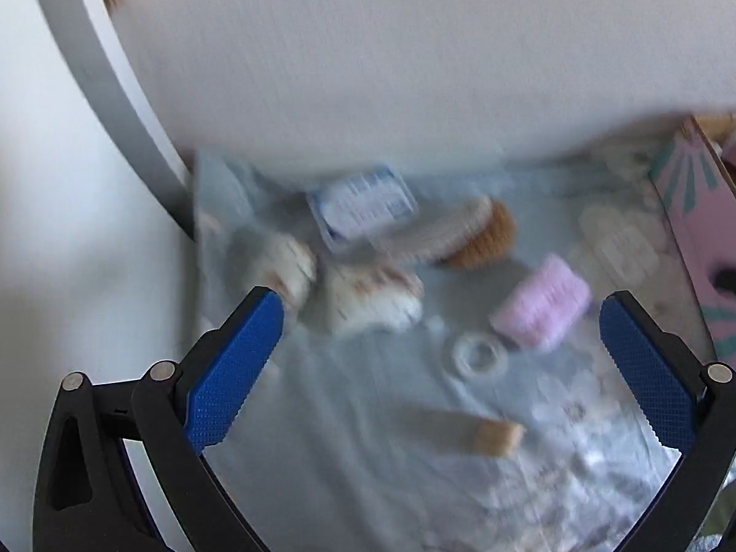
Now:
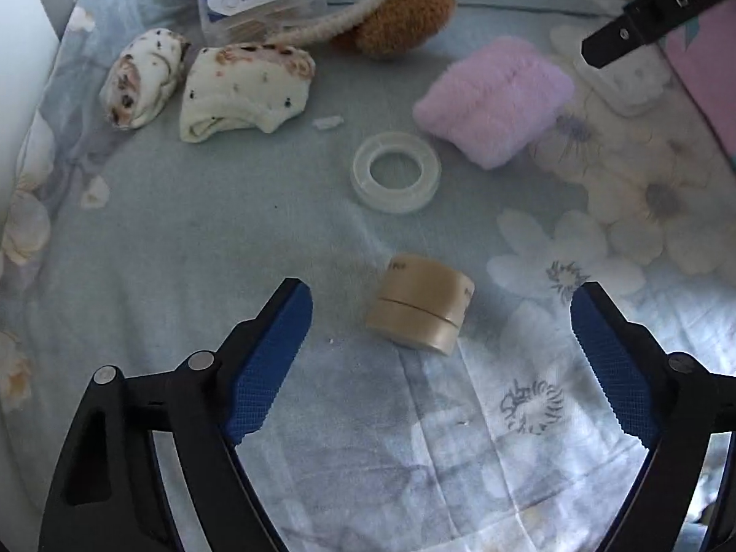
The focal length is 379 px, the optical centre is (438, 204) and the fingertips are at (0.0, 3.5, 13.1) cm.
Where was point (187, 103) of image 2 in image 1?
[340, 321]
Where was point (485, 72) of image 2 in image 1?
[535, 297]
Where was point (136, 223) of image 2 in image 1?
[314, 394]
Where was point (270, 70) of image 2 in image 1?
[396, 297]
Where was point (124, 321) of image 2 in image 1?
[315, 452]
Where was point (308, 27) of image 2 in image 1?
[414, 254]
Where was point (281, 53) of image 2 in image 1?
[402, 284]
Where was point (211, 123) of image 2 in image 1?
[358, 331]
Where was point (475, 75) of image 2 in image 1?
[528, 300]
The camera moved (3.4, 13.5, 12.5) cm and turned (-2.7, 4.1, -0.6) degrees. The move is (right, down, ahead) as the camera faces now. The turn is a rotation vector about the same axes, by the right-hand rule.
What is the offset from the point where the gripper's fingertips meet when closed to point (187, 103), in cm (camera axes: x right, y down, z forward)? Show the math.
Match in image 1: (340, 321)
Lens distortion: too large to triangulate
Estimated depth ≈ 17.1 cm
Right of the camera ≈ -14.0 cm
Down from the camera ≈ -5.6 cm
Offset = (right, down, depth) - fingertips = (-14.0, -5.6, 17.1) - (0.0, 3.5, 13.1) = (-14.0, -9.1, 4.0) cm
If I closed now, would that point be between the fingertips? no
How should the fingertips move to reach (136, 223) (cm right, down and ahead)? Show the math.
Match in image 1: (314, 394)
Lens distortion: too large to triangulate
Estimated depth ≈ 15.4 cm
Right of the camera ≈ -16.1 cm
Down from the camera ≈ 1.0 cm
Offset = (right, down, depth) - fingertips = (-16.1, 1.0, 15.4) - (0.0, 3.5, 13.1) = (-16.1, -2.5, 2.3) cm
If I closed now, would that point be between the fingertips? no
